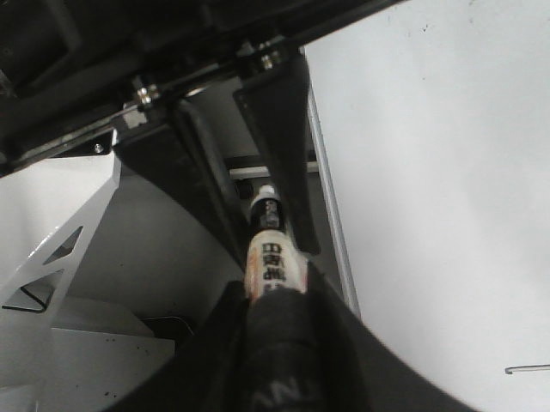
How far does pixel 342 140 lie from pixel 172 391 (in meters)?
0.450

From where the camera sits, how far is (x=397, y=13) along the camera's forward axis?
0.454 metres

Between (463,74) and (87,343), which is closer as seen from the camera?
(463,74)

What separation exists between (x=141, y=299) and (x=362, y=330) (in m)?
1.093

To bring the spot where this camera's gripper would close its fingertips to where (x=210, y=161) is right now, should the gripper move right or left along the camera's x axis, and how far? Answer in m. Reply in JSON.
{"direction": "left", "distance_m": 0.024}

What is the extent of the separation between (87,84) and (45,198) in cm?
35.7

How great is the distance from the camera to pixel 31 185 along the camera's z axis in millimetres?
433

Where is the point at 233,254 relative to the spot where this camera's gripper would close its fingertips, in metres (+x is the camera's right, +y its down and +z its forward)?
(-0.018, -0.010, 0.045)

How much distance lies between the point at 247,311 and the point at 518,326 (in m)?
0.282

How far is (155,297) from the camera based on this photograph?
3.589ft

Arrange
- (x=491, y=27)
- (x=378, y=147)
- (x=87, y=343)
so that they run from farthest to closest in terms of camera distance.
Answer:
(x=87, y=343)
(x=378, y=147)
(x=491, y=27)

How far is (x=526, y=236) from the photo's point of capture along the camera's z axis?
31.1cm

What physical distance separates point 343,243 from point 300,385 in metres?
0.404

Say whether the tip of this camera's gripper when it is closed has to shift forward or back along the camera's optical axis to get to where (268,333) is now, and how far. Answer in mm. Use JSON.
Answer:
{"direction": "back", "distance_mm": 32}

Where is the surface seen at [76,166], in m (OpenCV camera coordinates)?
(-0.197, -0.030, 0.430)

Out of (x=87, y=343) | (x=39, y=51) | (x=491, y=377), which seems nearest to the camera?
(x=39, y=51)

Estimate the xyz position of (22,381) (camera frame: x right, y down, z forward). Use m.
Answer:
(-0.284, 0.212, 0.486)

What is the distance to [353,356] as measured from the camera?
74 mm

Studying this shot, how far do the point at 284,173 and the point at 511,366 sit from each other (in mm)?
254

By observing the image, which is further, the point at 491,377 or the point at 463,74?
the point at 463,74

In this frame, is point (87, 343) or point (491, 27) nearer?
point (491, 27)

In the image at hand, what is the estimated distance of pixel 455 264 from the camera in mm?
352

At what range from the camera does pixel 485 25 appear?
14.38 inches

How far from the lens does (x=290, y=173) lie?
151mm

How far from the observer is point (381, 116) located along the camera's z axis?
45.1 centimetres

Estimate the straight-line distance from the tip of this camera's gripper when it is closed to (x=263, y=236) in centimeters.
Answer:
2.8

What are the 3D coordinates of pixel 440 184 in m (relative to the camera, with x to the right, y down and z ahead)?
(0.149, -0.011, 0.377)
